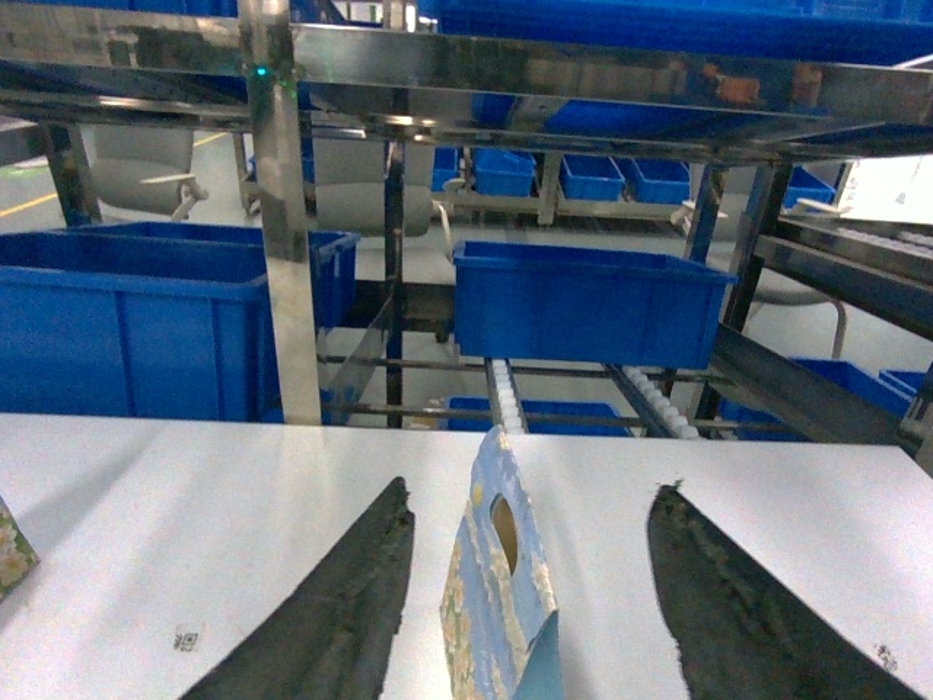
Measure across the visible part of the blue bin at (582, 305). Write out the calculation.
True span ≈ 44.6 cm
Endpoints: (455, 297), (717, 315)
Span in the image = √((717 - 455)² + (315 - 297)²) = 263 px
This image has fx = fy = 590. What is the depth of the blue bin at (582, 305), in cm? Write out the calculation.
Distance = focal length · true span / span in the image = 590 · 44.6 / 263 = 100.1 cm
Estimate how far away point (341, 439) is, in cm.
55.9
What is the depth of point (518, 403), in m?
0.826
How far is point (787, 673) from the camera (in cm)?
6.3
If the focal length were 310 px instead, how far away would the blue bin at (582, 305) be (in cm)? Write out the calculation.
Distance = focal length · true span / span in the image = 310 · 44.6 / 263 = 52.6 cm
